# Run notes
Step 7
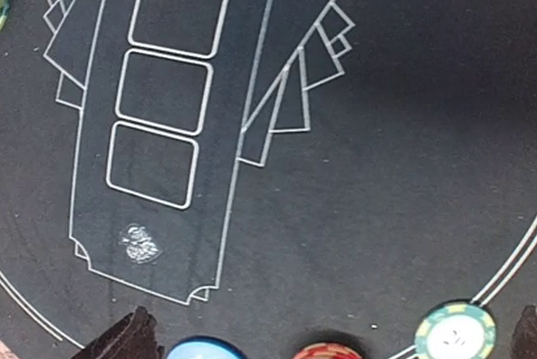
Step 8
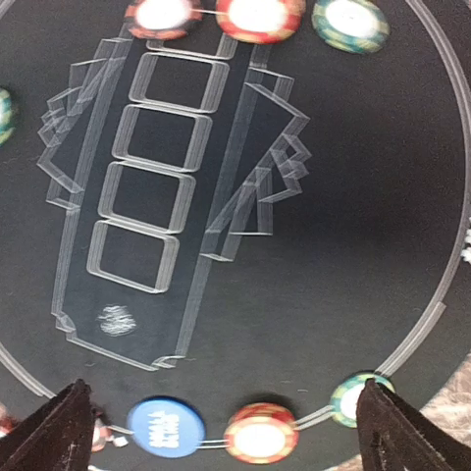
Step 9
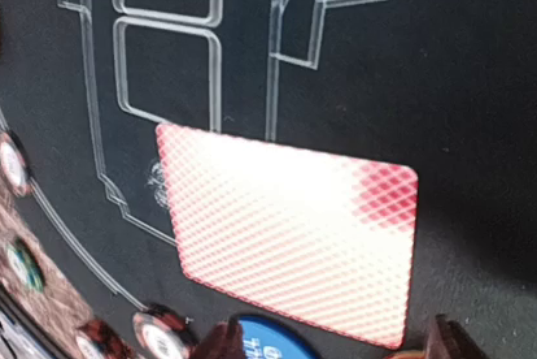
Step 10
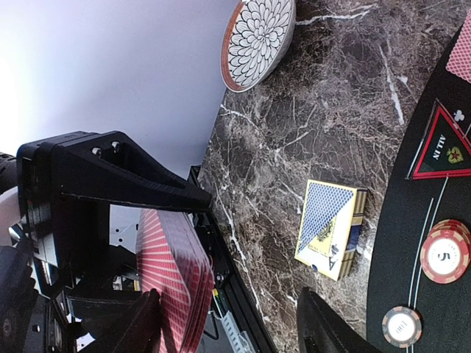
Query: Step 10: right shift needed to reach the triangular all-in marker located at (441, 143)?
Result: Yes.
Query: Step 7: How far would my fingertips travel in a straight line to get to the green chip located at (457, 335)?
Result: 12.6cm.
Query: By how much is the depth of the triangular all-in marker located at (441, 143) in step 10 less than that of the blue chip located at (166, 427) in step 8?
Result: 4.9cm.
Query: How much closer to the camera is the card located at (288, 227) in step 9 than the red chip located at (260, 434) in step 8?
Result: 4.5cm.
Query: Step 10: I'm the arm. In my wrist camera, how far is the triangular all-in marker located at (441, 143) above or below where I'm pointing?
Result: Up by 4.8cm.
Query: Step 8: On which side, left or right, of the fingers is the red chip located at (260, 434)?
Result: Right.
